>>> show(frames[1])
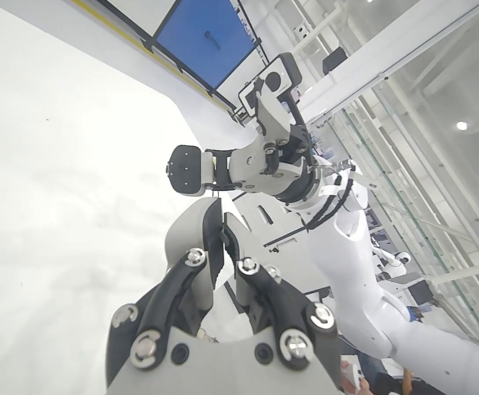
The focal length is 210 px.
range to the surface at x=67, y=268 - 200 mm
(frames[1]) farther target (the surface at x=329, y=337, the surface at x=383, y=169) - the surface at x=383, y=169
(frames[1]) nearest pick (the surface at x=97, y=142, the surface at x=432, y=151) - the surface at x=97, y=142
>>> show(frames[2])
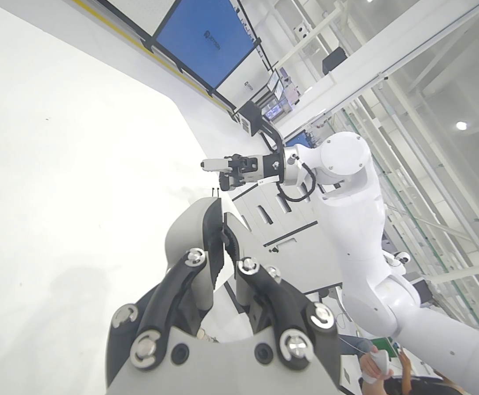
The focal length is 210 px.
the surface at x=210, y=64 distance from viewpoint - 2699 mm
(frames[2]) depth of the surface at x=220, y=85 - 3164 mm
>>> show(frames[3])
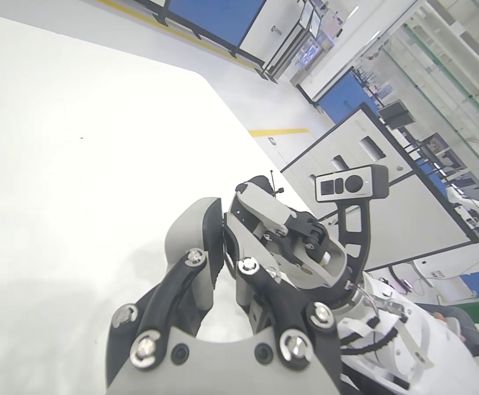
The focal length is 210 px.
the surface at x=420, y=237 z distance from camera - 845 mm
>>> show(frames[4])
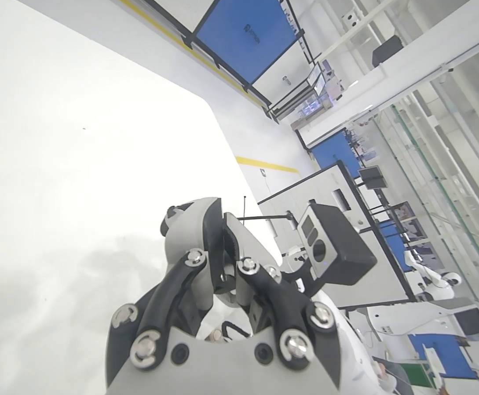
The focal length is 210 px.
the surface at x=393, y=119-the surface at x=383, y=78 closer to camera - the surface at x=383, y=78
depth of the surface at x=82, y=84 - 309 mm
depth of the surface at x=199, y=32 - 2149 mm
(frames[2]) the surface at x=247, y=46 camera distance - 2753 mm
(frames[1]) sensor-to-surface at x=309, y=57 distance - 3870 mm
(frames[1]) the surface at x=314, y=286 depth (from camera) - 1054 mm
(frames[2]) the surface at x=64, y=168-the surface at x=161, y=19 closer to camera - the surface at x=64, y=168
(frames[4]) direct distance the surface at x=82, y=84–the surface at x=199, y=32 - 2396 mm
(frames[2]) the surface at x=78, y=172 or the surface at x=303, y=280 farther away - the surface at x=303, y=280
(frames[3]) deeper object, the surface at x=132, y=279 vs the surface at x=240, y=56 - the surface at x=240, y=56
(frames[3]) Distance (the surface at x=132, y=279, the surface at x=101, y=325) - 47 mm
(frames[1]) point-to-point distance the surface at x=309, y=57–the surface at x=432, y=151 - 2579 mm
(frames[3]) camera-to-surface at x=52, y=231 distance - 170 mm
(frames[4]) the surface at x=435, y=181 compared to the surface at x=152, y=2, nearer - the surface at x=152, y=2
